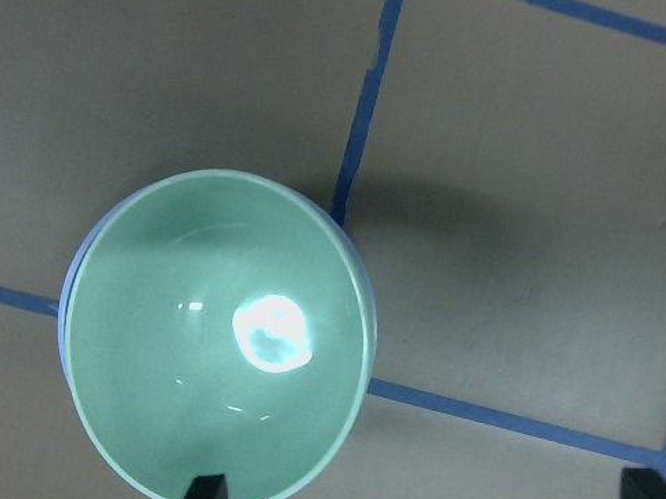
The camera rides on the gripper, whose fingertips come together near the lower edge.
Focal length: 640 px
Q: Please estimate how far the glossy mint-green round bowl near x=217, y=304 lies ahead of the gripper tips along its pointing axis. Answer in a sentence.
A: For the fingertips to be even with the glossy mint-green round bowl, the arm must advance 205 mm.
Q: I'm trying to aim at the glossy mint-green round bowl — tell me the sideways and up/down shift. Answer in a sentence.
A: Relative to where the gripper currently aims, the glossy mint-green round bowl lies 100 mm to the left and 6 mm up.
